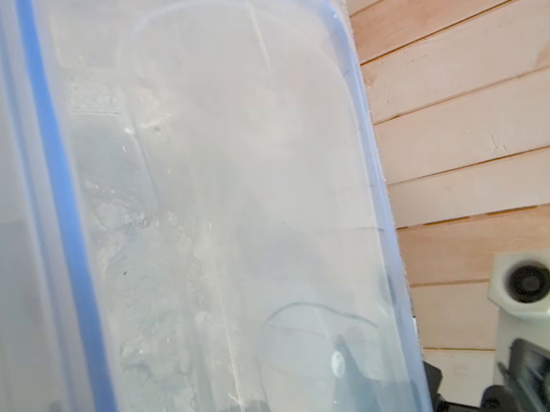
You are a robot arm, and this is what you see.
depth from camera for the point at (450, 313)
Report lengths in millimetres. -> Roughly 530 millimetres from the viewpoint.
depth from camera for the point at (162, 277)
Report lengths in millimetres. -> Roughly 185 millimetres from the viewpoint.
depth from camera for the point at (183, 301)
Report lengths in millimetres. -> Roughly 194 millimetres from the viewpoint.
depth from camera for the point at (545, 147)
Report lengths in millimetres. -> Roughly 465 millimetres from the viewpoint.
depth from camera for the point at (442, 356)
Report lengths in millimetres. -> Roughly 542 millimetres from the viewpoint.
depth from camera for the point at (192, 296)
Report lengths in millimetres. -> Roughly 199 millimetres from the viewpoint.
